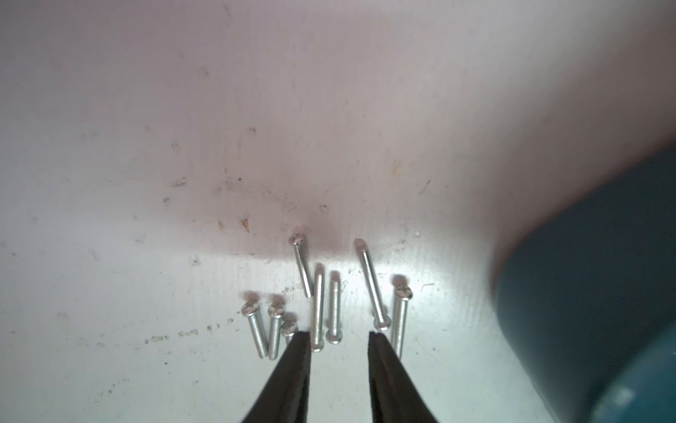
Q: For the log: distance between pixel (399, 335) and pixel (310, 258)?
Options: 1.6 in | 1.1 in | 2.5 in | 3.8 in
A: 2.5 in
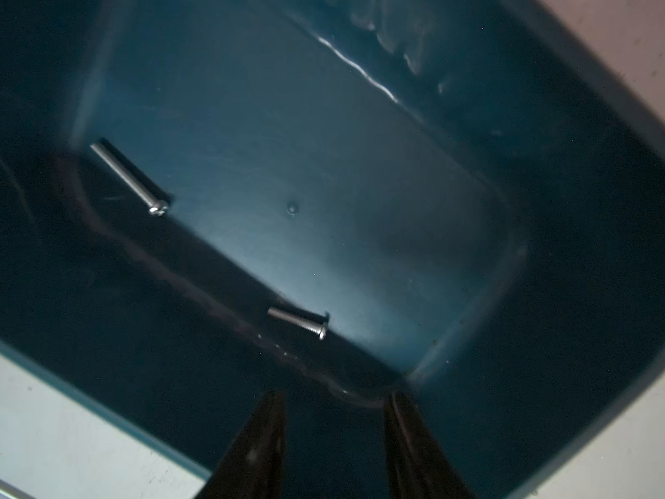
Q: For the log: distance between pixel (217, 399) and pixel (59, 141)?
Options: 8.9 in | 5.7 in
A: 5.7 in
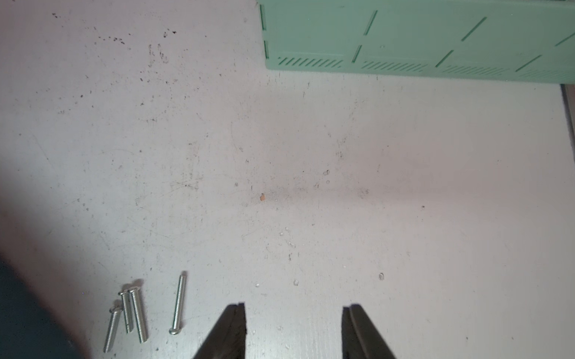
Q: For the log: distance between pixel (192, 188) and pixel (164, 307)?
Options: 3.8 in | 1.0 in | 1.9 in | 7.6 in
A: 3.8 in
